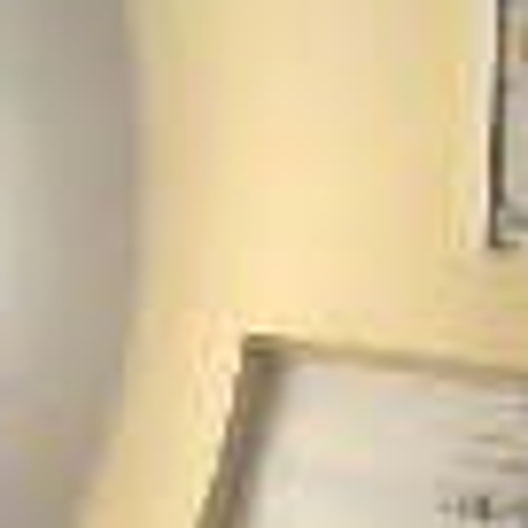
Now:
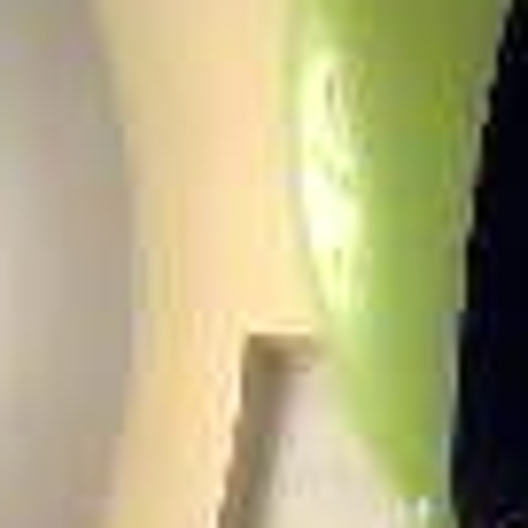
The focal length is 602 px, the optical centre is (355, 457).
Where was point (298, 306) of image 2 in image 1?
[297, 306]
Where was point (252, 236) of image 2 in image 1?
[259, 237]
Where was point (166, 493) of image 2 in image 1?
[154, 483]
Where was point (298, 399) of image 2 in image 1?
[287, 399]
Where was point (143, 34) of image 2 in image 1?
[170, 31]
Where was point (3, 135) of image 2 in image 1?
[25, 116]
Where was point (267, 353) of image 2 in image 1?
[263, 352]
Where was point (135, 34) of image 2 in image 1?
[162, 30]
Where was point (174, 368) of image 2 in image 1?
[171, 362]
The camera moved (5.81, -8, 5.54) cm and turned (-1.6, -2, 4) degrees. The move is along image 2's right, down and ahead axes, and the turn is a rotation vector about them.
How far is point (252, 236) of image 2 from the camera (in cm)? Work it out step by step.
Match in image 1: (259, 237)
Lens distortion: too large to triangulate
Depth ≈ 352.1 cm
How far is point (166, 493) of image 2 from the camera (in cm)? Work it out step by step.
Match in image 1: (154, 483)
Lens distortion: too large to triangulate
Depth ≈ 379.5 cm
